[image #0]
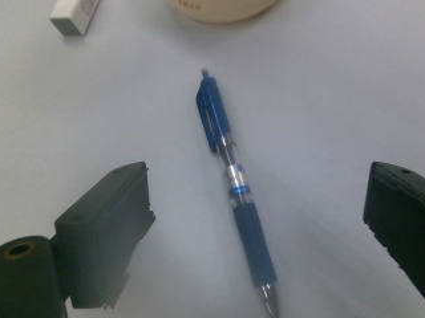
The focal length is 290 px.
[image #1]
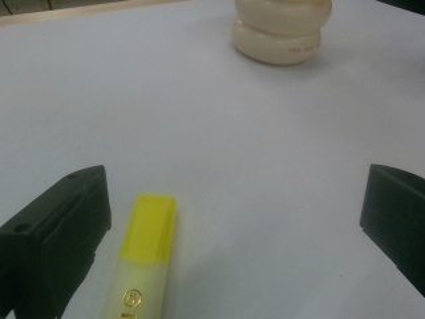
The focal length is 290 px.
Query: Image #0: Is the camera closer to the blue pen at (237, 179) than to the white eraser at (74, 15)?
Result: yes
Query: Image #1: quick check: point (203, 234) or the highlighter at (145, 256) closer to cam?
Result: the highlighter at (145, 256)
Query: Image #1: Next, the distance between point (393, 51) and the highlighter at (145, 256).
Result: around 16.1 inches
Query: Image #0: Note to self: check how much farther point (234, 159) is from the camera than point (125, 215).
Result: around 3.0 inches
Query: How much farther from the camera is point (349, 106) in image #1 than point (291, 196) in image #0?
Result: 4.8 inches
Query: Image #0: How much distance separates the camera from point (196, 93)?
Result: around 7.5 inches
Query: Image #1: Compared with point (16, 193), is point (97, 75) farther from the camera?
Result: yes
